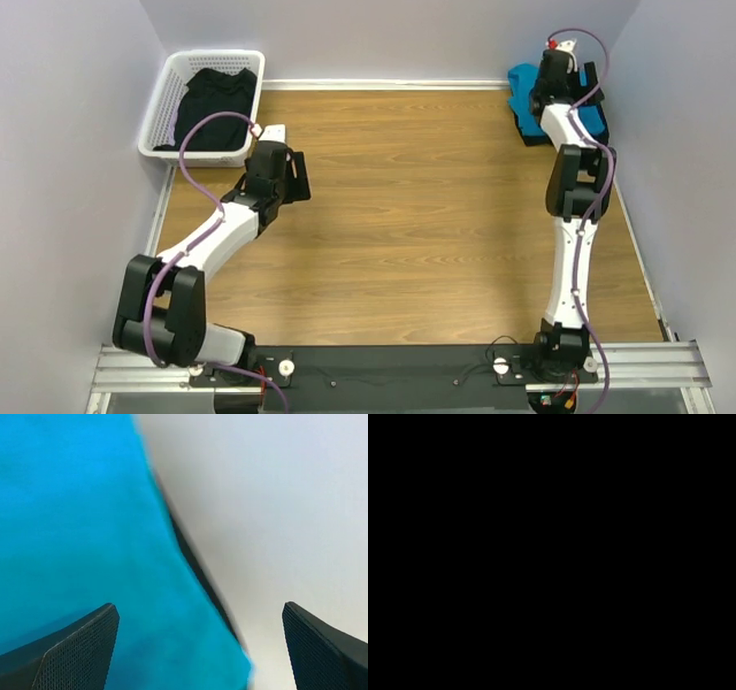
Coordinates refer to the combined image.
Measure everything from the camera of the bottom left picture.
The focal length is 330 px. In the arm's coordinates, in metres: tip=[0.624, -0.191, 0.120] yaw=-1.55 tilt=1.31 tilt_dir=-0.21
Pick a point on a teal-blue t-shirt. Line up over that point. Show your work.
Teal-blue t-shirt: pixel (54, 509)
Spot straight below the gripper: (143, 625)
Offset right in the image ≈ -0.059 m
Offset up in the image ≈ 0.052 m
Image right, in the arm's axes = (cos(yaw), sin(yaw)) = (cos(-1.55), sin(-1.55)) = (0.021, -1.000)
Image up, in the arm's axes = (-sin(yaw), cos(yaw)) = (1.000, 0.021)
Move = offset right × image right + offset up × image up = -0.059 × (0.021, -1.000) + 0.052 × (1.000, 0.021) = (0.051, 0.060) m
New position = tip + move = (0.624, -0.191) + (0.051, 0.060) = (0.675, -0.131) m
Distance to move = √(0.051² + 0.060²) = 0.079 m
Lined up before moving (within 0.02 m)? 0.079 ≥ 0.02, so no
